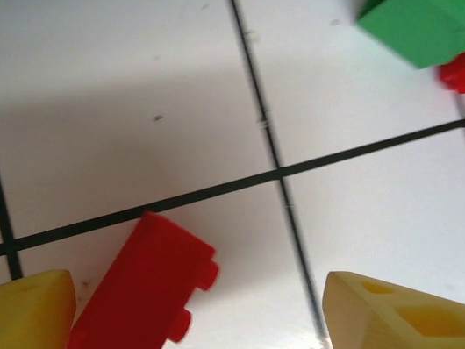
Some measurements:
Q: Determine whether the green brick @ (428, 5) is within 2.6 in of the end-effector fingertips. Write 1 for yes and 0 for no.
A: 0
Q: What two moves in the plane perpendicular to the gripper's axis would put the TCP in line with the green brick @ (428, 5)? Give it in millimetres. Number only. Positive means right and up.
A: 85, 67
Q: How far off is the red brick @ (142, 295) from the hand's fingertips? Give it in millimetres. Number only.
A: 18
